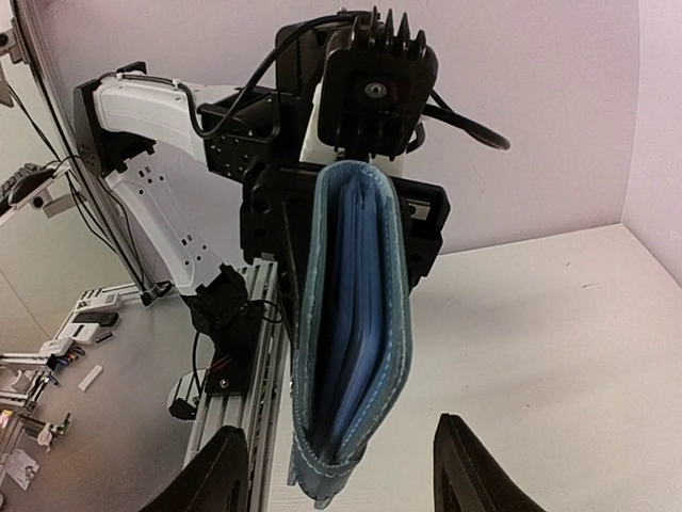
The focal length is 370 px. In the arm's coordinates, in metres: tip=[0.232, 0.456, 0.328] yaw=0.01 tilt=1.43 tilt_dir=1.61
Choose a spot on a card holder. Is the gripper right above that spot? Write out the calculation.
Card holder: at (354, 351)
Going straight down, the gripper lands: below the image
Gap right in the image ≈ 0.012 m
Gap up in the image ≈ 0.010 m
Image right, in the arm's axes = (cos(yaw), sin(yaw)) = (cos(0.01), sin(0.01)) = (1.000, 0.010)
Image up, in the arm's axes = (-sin(yaw), cos(yaw)) = (-0.010, 1.000)
Move = gap right × image right + gap up × image up = 0.012 × (1.000, 0.010) + 0.010 × (-0.010, 1.000) = (0.012, 0.010) m
Target = tip + move = (0.232, 0.456) + (0.012, 0.010) = (0.244, 0.466) m
Length of the move = √(0.012² + 0.010²) = 0.016 m
Lined up (within 0.02 m)? 0.016 < 0.02, so yes
